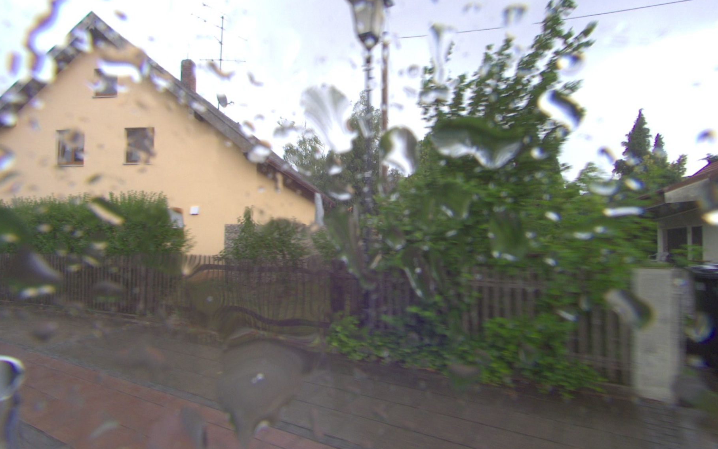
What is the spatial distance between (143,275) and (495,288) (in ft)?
19.0

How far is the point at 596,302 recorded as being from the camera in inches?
139

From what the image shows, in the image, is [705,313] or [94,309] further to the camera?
[94,309]

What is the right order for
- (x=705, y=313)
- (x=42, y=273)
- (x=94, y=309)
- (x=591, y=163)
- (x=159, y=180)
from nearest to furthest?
(x=705, y=313)
(x=591, y=163)
(x=94, y=309)
(x=42, y=273)
(x=159, y=180)

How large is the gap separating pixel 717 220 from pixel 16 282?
25499 mm

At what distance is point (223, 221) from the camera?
12617 mm

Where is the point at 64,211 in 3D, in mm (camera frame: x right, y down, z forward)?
(-6047, -251, 7883)

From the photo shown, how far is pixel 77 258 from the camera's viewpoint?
7402mm

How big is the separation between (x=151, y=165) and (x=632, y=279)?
13649 mm

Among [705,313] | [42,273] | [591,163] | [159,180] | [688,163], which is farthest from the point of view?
[688,163]

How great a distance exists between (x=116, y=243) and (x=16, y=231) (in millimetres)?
3368

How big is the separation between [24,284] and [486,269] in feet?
30.7

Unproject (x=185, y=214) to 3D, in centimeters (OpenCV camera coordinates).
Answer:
(-577, -30, 1283)

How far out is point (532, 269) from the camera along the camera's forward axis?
387 centimetres

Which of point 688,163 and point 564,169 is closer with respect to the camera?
point 564,169

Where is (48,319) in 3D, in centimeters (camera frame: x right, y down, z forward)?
(-541, 159, 662)

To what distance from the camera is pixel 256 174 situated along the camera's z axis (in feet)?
41.2

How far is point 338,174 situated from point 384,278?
34.8m

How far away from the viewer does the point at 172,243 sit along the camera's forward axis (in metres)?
7.06

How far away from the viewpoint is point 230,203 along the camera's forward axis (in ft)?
41.5

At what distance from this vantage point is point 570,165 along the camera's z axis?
15.6 feet

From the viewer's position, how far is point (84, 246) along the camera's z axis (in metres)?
7.49

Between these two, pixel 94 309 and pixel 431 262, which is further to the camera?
pixel 94 309
